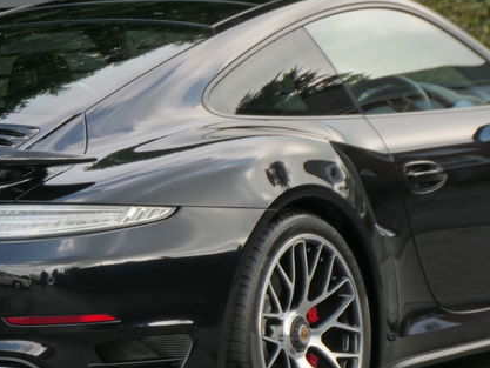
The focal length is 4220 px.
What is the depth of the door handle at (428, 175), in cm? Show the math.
Edge pixels: (404, 175), (448, 175)
Real size ~ 12.7 cm
Size in pixels = 448 - 404 = 44 px
Depth = focal length * real size / size in pixels = 4220 * 12.7 / 44 = 1218.0 cm
